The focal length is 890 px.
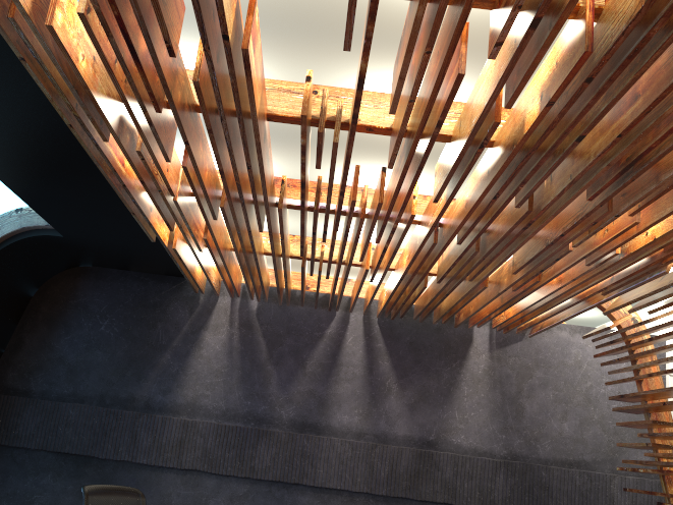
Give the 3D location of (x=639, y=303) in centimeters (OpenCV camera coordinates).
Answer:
(215, 35, 649)

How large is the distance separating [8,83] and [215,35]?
53.0 inches

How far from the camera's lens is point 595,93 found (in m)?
3.10

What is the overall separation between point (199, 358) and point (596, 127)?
230 inches

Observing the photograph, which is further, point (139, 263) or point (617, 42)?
point (139, 263)

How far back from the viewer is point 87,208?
6318mm

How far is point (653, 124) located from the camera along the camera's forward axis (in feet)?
10.9

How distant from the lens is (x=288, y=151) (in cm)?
621

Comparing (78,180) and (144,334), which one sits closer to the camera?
(78,180)

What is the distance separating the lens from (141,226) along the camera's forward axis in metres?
6.14

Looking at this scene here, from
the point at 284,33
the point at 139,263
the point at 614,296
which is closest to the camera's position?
the point at 284,33

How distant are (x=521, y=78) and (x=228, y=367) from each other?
6.28 meters

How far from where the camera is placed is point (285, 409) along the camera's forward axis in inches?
346

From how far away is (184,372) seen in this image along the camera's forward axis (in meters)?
8.81

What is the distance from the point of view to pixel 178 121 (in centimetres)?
388

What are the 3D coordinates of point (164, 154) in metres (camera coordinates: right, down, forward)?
(-0.85, -0.49, 4.38)

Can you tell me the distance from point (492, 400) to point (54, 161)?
17.1 feet

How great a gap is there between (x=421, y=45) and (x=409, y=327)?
6106 mm

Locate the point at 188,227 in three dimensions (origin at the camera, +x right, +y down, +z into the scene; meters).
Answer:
(-0.99, -0.17, 5.97)

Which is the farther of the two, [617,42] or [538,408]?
[538,408]

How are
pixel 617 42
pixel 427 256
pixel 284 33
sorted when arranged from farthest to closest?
pixel 427 256 > pixel 284 33 > pixel 617 42

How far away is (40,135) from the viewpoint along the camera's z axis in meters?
4.75

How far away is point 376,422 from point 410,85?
19.4 ft
